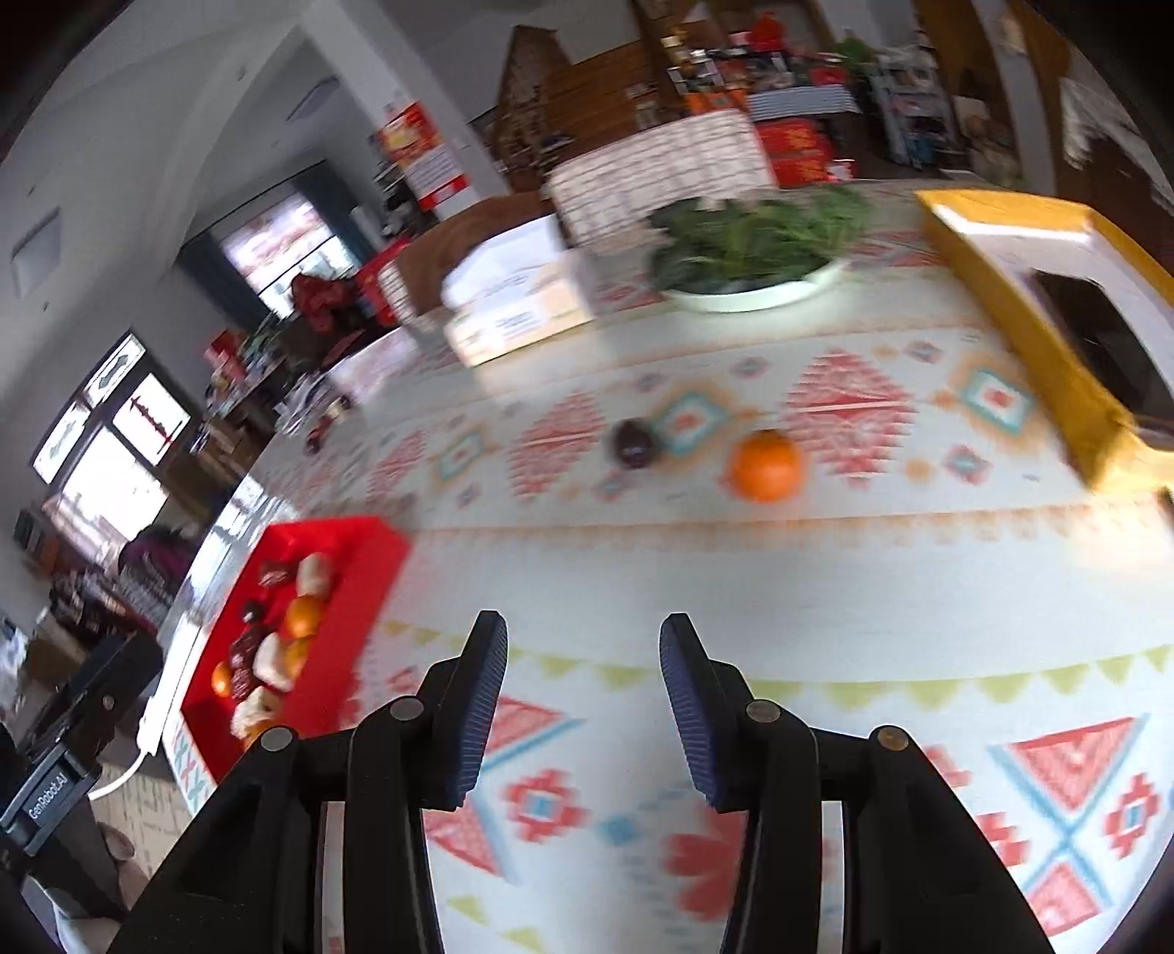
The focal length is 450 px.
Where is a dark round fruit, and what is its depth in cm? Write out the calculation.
Pixel: (633, 442)
Edges: (621, 422), (647, 466)
Size in pixels = √((647 - 621)² + (466 - 422)²) = 51 px
Actual size ≈ 2.7 cm
Depth = focal length · actual size / size in pixels = 450 · 2.7 / 51 = 23.8 cm
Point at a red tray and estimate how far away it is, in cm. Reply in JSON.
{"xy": [365, 548], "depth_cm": 26.5}
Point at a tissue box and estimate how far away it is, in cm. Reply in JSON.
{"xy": [540, 303], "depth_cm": 37.8}
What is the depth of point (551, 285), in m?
0.365
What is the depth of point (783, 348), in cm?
25.2
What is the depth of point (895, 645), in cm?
12.7
